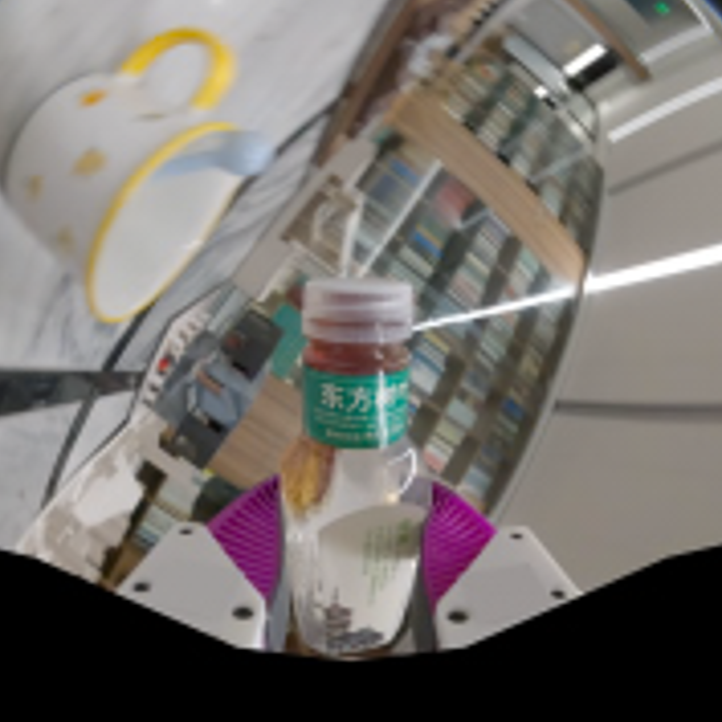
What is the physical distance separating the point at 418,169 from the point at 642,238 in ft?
8.64

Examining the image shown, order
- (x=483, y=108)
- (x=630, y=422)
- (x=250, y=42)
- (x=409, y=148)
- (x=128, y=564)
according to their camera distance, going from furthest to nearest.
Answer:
(x=483, y=108), (x=409, y=148), (x=630, y=422), (x=128, y=564), (x=250, y=42)

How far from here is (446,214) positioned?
9.126 feet

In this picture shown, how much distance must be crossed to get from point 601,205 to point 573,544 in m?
4.04

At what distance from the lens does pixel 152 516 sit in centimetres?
198.3

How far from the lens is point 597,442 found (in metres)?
2.40

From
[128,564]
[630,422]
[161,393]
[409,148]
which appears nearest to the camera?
[161,393]

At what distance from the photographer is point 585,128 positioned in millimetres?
3990

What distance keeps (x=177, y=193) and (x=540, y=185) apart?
13.830 ft

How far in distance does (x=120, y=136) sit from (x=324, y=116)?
564 mm

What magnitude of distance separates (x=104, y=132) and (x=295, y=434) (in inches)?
91.74

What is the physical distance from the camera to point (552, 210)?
130.57 inches

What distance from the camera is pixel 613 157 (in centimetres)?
361.0

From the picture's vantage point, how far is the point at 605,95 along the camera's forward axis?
416.4cm

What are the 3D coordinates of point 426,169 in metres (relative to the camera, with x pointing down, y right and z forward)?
(-1.649, 0.579, 2.740)

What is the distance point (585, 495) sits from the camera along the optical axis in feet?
7.33

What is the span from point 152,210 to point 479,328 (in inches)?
115.22

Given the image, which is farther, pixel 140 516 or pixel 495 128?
pixel 495 128

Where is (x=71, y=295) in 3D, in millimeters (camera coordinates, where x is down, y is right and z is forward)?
(-47, -230, 208)

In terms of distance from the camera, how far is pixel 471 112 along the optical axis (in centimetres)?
297.3

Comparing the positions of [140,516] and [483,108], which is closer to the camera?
[140,516]

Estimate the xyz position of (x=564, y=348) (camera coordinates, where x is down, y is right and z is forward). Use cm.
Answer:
(-9.2, 202.6, 313.0)
